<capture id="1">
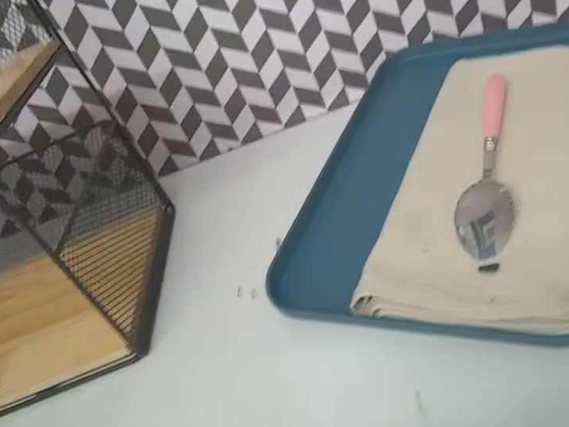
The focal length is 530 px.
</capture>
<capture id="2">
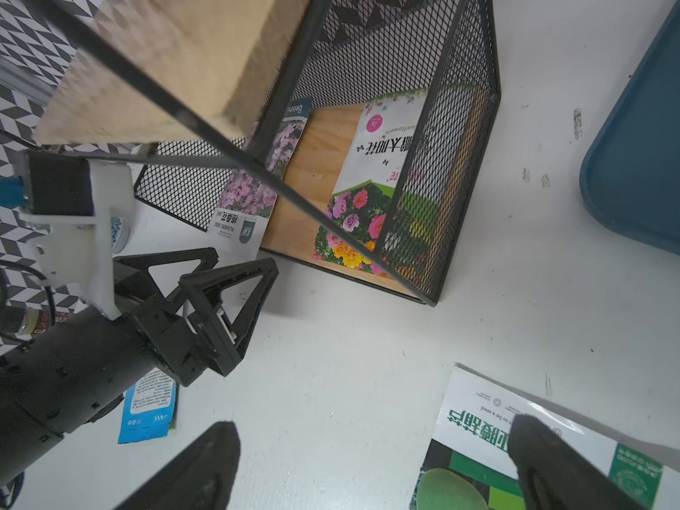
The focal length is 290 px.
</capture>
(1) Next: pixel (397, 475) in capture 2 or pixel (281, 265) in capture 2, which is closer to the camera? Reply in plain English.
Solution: Going with pixel (397, 475) in capture 2.
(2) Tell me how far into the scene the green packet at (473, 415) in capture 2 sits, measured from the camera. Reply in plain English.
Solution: The green packet at (473, 415) in capture 2 sits about 170 millimeters away.
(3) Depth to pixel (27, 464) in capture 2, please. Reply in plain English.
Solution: Its depth is about 163 millimeters.
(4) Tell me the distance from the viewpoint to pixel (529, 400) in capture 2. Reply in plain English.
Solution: About 157 millimeters.
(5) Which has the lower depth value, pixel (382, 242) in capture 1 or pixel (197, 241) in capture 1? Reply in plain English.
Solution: Pixel (382, 242) in capture 1 is closer to the camera.
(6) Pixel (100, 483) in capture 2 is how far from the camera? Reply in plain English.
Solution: 340 millimeters, roughly.
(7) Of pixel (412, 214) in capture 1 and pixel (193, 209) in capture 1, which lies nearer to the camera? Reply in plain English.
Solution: I'd say pixel (412, 214) in capture 1.
